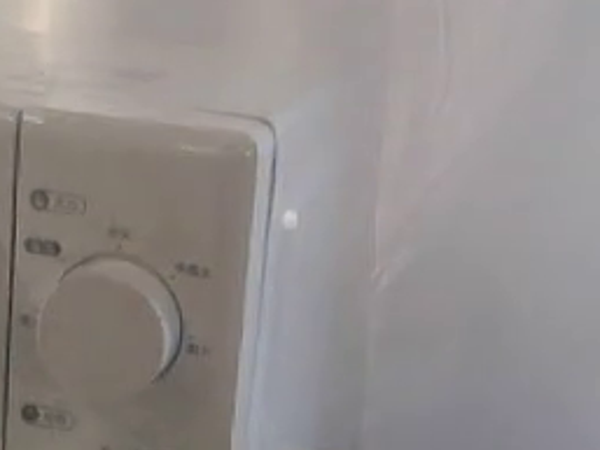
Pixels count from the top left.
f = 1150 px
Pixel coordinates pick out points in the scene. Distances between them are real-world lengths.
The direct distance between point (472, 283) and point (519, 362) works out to 56 millimetres.
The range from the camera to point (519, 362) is 699 millimetres.
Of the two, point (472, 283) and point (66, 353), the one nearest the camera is point (66, 353).
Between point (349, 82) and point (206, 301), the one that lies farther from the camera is point (349, 82).
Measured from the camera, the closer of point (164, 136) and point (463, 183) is point (164, 136).
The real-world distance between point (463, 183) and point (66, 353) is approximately 376 millimetres.
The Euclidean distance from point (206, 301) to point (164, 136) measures 51 millimetres.
